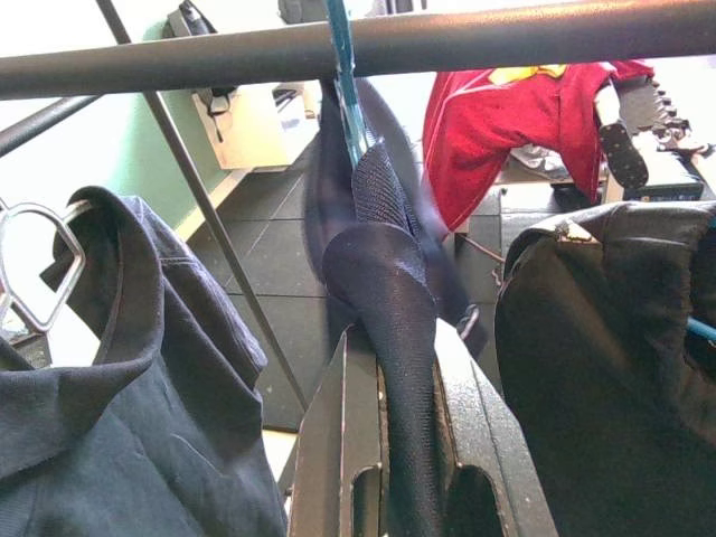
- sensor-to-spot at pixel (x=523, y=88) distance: 118.6 centimeters
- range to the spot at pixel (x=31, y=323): 24.8 centimeters
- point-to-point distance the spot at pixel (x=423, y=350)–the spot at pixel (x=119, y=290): 28.0 centimeters
